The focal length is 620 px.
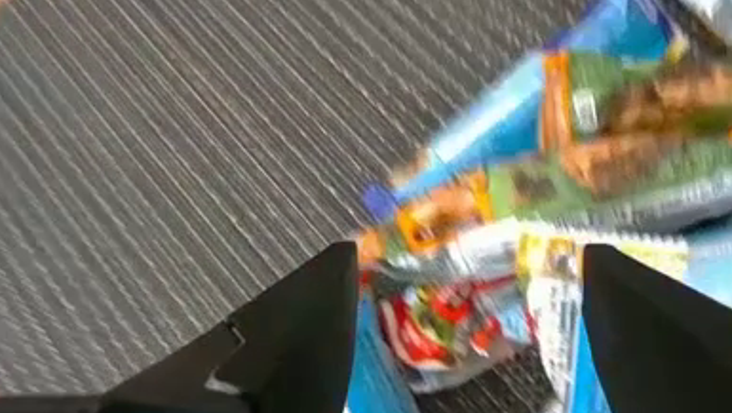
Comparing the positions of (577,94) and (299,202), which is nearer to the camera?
(577,94)

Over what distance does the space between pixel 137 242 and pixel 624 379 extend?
211 millimetres

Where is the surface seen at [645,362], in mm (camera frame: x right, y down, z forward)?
(37, 21, 80)

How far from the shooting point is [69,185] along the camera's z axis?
0.872 ft

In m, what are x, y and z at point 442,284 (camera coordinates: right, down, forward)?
(0.025, 0.025, 0.203)

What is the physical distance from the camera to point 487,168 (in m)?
0.19

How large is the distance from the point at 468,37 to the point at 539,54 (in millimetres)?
32

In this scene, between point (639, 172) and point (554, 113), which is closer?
point (639, 172)

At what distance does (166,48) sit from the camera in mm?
267

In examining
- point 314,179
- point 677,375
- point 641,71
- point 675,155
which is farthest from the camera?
point 314,179

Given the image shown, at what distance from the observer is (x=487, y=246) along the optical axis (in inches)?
7.37

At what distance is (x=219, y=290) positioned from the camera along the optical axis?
0.24 metres

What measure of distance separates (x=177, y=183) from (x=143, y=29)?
0.238 ft

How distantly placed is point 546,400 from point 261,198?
129 mm

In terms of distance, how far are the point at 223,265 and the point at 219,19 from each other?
104mm

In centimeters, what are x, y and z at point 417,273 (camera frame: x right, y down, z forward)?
(1.6, 2.0, 19.3)

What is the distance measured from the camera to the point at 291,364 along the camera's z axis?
0.227 feet

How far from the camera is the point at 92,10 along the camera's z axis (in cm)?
27.8

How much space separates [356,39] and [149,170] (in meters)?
0.10

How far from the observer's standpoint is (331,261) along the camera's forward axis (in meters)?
0.10

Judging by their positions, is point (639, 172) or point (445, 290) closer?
point (639, 172)

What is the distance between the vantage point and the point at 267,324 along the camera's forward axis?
0.250 ft

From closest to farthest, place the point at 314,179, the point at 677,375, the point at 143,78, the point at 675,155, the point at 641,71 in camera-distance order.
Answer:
1. the point at 677,375
2. the point at 675,155
3. the point at 641,71
4. the point at 314,179
5. the point at 143,78
